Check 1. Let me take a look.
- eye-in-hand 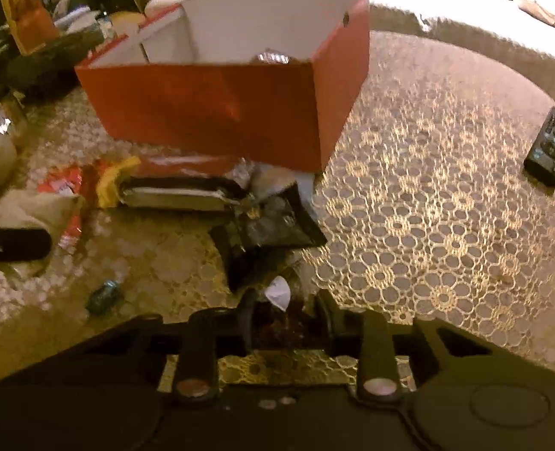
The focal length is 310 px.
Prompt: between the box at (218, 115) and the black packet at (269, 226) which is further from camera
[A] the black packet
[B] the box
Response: [B] the box

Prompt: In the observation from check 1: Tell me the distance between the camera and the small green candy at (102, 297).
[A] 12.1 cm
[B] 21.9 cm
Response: [B] 21.9 cm

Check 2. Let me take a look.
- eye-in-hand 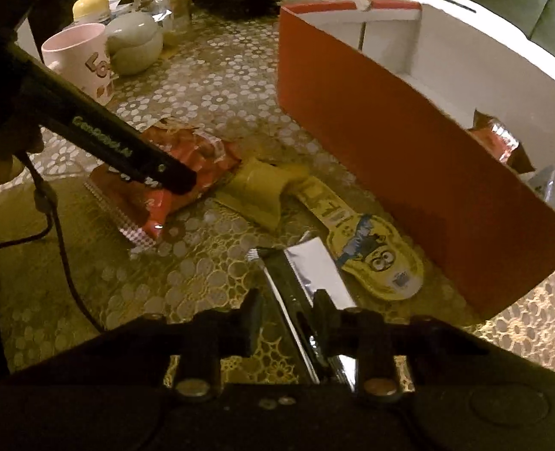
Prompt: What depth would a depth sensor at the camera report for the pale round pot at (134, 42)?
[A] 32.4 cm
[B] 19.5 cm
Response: [A] 32.4 cm

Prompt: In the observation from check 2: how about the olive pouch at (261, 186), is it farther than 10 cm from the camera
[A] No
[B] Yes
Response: [B] Yes

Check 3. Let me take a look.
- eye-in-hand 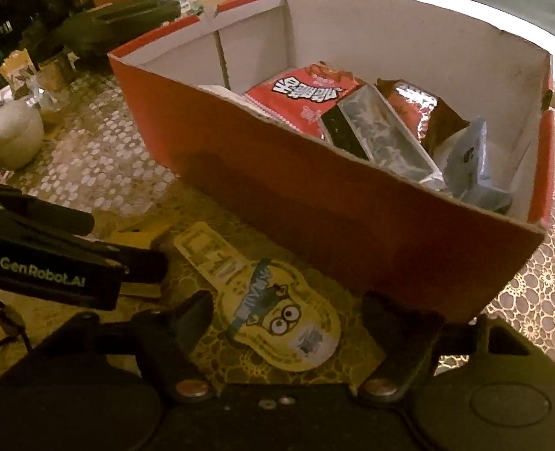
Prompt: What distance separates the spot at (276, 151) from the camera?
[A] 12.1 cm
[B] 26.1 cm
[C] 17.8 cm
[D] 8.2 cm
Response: [A] 12.1 cm

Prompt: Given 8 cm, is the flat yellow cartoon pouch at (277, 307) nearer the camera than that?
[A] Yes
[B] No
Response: [B] No

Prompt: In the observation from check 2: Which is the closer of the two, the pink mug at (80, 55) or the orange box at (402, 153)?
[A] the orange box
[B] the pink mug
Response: [A] the orange box

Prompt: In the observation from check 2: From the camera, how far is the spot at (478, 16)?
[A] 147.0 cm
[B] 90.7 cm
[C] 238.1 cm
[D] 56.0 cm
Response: [B] 90.7 cm

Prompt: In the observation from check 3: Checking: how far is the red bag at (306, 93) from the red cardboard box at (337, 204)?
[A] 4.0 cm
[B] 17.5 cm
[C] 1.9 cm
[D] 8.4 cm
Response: [B] 17.5 cm

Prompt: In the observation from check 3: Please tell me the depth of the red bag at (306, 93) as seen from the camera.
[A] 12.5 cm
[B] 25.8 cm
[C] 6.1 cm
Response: [B] 25.8 cm

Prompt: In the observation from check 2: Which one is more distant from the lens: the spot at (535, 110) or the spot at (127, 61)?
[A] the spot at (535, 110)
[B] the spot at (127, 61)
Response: [B] the spot at (127, 61)

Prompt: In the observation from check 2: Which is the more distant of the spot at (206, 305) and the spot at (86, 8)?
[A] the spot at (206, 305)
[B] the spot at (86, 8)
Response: [B] the spot at (86, 8)

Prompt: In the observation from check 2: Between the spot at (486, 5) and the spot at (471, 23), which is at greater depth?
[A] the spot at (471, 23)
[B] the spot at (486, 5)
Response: [B] the spot at (486, 5)

